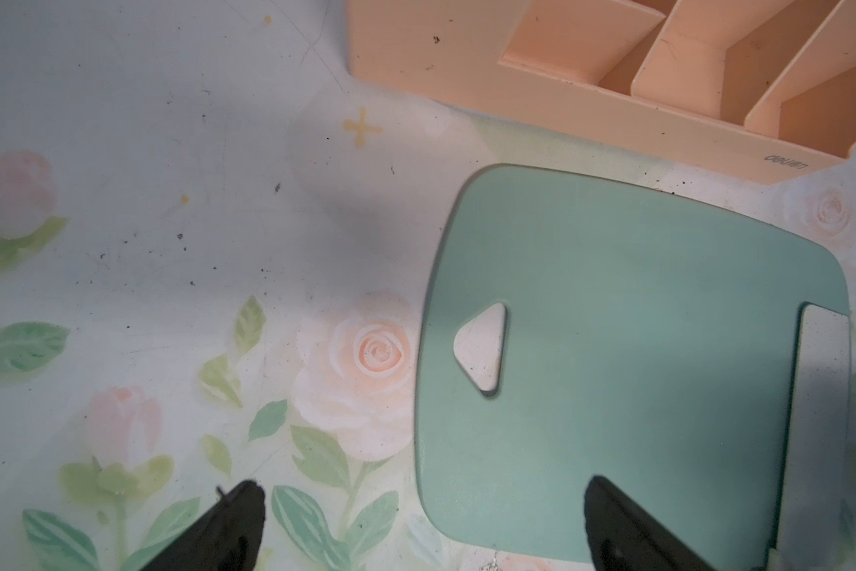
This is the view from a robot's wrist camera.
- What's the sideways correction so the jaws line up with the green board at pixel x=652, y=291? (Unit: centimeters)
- 16.4 centimetres right
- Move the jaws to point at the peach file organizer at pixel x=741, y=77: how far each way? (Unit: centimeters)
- 20.3 centimetres right and 10.2 centimetres up
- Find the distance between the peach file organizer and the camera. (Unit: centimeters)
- 21.4 centimetres
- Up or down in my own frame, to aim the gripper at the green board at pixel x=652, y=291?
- down
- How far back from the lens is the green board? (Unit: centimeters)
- 24.2 centimetres
